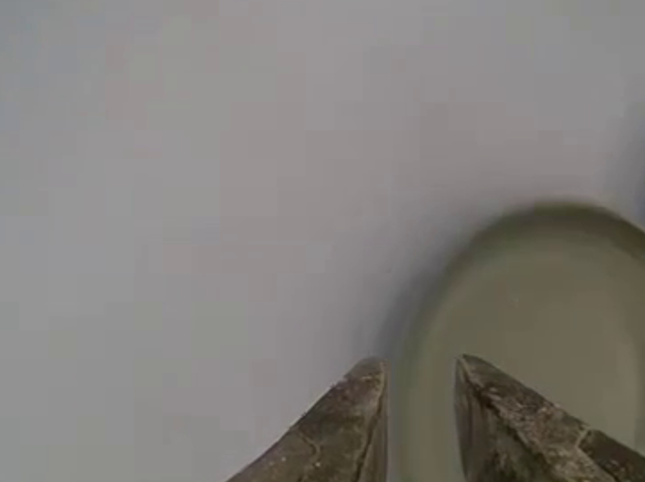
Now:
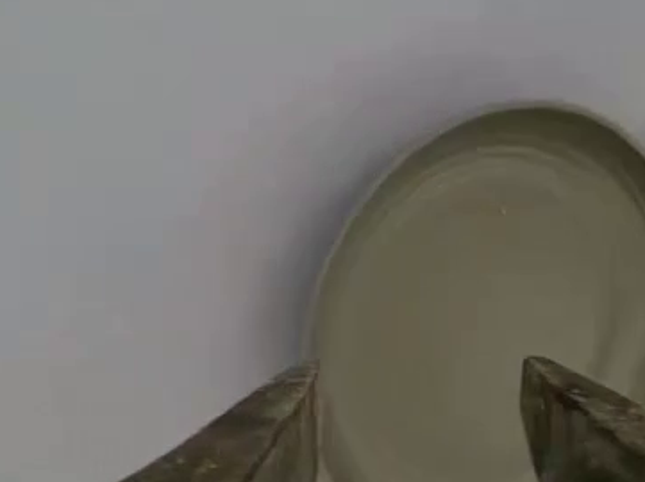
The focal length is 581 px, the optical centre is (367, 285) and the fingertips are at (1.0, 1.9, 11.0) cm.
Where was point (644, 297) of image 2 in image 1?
out of view
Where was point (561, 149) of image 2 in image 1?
[559, 231]
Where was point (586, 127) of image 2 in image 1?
[573, 212]
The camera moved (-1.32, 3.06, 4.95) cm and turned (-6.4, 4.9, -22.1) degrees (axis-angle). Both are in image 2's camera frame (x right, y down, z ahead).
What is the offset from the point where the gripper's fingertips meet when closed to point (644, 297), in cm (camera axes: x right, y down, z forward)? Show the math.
Match in image 1: out of view, so can't triangulate
Depth: about 28.3 cm
Right of the camera = (x - centre x) * depth / focal length = (644 - 367) * 28.3 / 581 = 13.5 cm
Down from the camera = (y - centre y) * depth / focal length = (297 - 285) * 28.3 / 581 = 0.6 cm
From the fingertips = (right, down, depth) - fingertips = (13.5, 0.6, 28.3) - (1.0, 1.9, 11.0) = (12.5, -1.3, 17.3) cm
Between the fingers? no
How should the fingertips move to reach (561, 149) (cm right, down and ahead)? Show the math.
Match in image 1: (559, 231)
Lens distortion: small
With the camera's turn undone = (559, 231) rotated by (6.4, -4.9, 22.1) degrees = (526, 235)
Shift in y = 235 - 149 = 86 px
Pixels from centre = 235 - 285 = -50 px
Depth = (focal length * move down - pixels from centre * move ahead) / shift = (581 * 3.06 - (-50) * 4.95) / 86 = (1777.86 - (-247.5)) / 86 = 2025.36 / 86 = 23.6 cm
Right of the camera = (x - centre x) * depth / focal length = (561 - 367) * 23.6 / 581 = 7.9 cm
Down from the camera = (y - centre y) * depth / focal length = (149 - 285) * 23.6 / 581 = -5.5 cm
From the fingertips = (right, down, depth) - fingertips = (7.9, -5.5, 23.6) - (1.0, 1.9, 11.0) = (6.9, -7.4, 12.6) cm
Between the fingers? no
